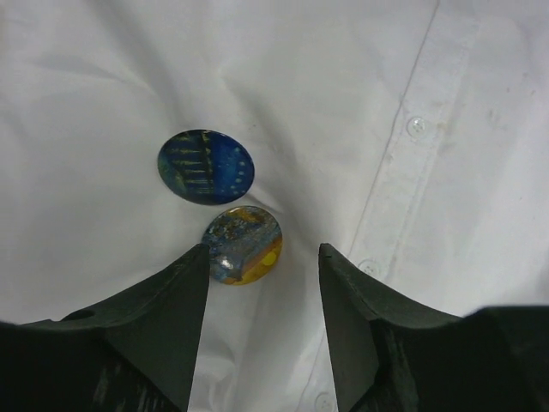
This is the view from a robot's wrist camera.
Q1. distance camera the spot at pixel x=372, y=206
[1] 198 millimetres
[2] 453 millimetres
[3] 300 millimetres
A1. 1

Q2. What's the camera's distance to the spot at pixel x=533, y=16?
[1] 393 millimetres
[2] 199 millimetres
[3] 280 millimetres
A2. 2

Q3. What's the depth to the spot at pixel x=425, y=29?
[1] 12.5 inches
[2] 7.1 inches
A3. 2

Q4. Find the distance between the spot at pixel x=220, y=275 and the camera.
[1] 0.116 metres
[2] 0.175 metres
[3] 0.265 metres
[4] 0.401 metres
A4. 2

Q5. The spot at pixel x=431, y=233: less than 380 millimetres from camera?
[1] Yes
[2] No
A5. 1

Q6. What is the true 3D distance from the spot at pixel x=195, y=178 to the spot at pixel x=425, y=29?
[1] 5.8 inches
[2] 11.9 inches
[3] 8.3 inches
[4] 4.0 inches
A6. 1

